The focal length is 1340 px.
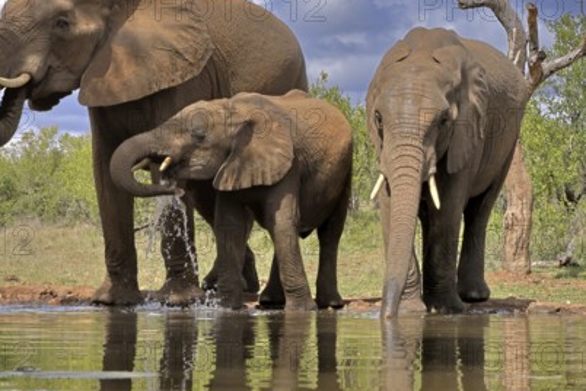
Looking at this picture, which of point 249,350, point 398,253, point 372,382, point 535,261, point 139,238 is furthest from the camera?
point 139,238

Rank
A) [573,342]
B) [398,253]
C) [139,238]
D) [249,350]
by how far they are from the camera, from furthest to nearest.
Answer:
[139,238] → [398,253] → [573,342] → [249,350]

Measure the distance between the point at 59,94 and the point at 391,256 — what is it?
3.61 meters

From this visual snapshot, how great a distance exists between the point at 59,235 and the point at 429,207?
21539mm

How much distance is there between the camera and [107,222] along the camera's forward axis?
13.2 m

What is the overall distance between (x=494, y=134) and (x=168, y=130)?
3740 millimetres

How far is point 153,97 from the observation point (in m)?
13.0

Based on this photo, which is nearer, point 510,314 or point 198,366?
point 198,366

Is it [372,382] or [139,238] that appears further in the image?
[139,238]

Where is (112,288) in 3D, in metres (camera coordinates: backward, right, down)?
(-13.32, -1.79, 0.92)

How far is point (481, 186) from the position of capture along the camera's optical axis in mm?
14297

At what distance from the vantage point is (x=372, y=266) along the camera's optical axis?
2145 centimetres

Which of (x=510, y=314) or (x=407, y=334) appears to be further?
(x=510, y=314)

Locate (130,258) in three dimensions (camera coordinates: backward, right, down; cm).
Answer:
(-1331, -162, 63)

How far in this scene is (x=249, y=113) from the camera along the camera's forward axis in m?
12.6

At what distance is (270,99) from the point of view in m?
13.1

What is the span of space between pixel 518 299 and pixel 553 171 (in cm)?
1302

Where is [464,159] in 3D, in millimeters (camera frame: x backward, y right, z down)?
(-12244, 1564, -327)

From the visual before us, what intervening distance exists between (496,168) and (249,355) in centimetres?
816

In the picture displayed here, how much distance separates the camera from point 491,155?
14111mm

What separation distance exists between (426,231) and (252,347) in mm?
5828

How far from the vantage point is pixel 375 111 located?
11992mm

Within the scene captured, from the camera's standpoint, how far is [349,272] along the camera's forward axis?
68.6 feet
